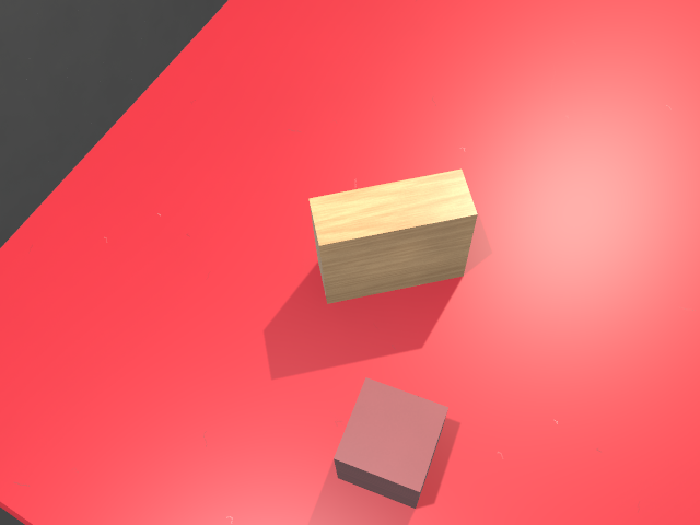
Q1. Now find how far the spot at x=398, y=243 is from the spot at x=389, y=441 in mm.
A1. roughly 89 millimeters

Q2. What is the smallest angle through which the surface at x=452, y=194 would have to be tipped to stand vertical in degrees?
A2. roughly 90°

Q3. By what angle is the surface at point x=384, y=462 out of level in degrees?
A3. roughly 0°

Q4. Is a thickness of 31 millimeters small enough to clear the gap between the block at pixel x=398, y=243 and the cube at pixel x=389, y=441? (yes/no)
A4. yes

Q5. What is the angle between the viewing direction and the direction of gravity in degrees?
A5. roughly 29°

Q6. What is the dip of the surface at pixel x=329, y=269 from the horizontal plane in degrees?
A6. roughly 90°

